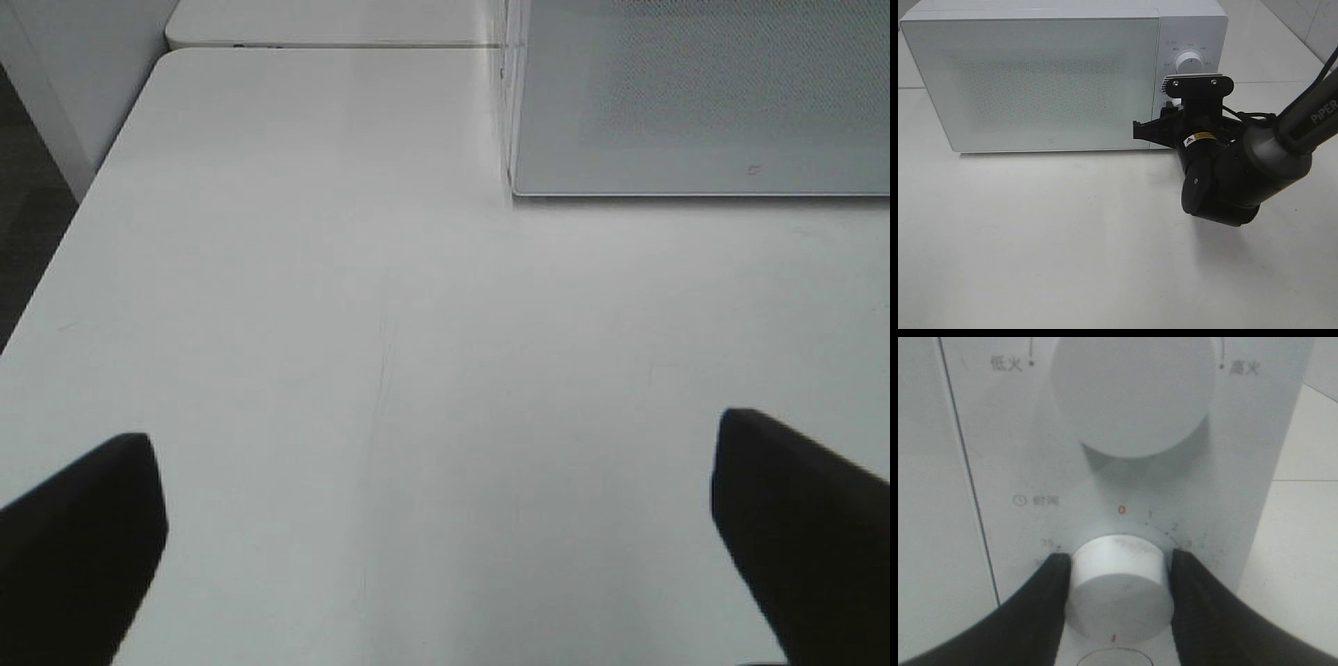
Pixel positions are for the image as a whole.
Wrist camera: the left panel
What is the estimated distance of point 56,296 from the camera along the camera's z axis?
1.677 ft

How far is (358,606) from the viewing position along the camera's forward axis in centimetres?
35.1

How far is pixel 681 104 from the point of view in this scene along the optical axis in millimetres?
485

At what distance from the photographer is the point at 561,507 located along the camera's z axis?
0.385 m

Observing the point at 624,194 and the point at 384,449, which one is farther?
the point at 624,194

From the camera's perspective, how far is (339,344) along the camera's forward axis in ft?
1.543

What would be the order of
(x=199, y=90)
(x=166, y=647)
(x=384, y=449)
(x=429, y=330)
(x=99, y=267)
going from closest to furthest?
(x=166, y=647) < (x=384, y=449) < (x=429, y=330) < (x=99, y=267) < (x=199, y=90)

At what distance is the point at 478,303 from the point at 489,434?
4.30 inches

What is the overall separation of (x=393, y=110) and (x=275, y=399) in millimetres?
350

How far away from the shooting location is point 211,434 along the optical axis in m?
0.424

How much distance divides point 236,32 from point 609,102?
1.742ft

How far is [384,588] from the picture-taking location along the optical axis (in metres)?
0.356

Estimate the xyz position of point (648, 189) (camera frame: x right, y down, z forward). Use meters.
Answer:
(0.163, -0.090, 0.544)

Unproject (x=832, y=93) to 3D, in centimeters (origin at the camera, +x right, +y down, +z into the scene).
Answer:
(26.8, -14.4, 47.6)

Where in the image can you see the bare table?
[346,320]

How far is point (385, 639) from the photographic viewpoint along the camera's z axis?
0.339m

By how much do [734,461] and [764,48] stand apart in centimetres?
42.2

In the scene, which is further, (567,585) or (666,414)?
(666,414)
